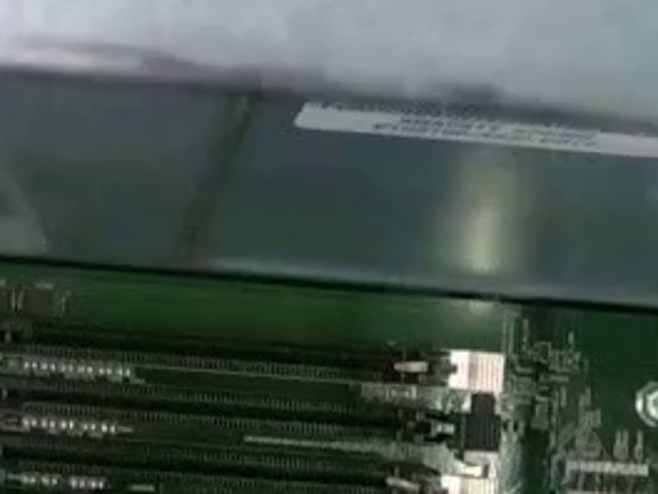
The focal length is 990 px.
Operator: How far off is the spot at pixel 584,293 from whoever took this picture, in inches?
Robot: 7.3 in
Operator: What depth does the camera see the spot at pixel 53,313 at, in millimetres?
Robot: 172 mm
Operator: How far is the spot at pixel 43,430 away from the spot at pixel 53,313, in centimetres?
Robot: 2.1 cm
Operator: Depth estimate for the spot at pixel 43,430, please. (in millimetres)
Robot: 169 mm
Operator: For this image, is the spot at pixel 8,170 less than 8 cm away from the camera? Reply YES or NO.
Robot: NO
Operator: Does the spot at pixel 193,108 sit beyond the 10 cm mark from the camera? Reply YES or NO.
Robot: NO
